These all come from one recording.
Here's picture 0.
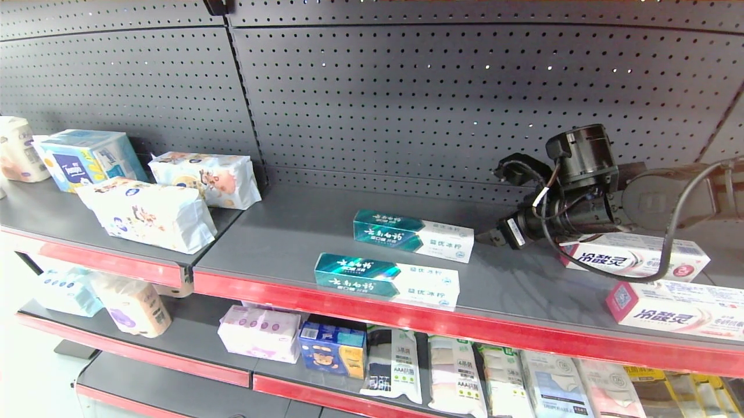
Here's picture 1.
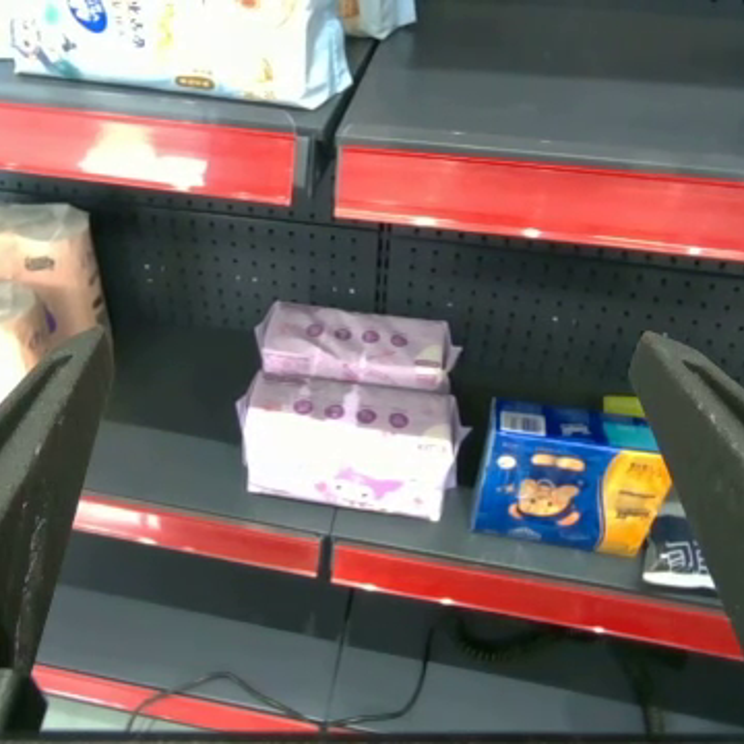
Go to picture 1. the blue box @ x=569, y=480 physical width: 165 mm.
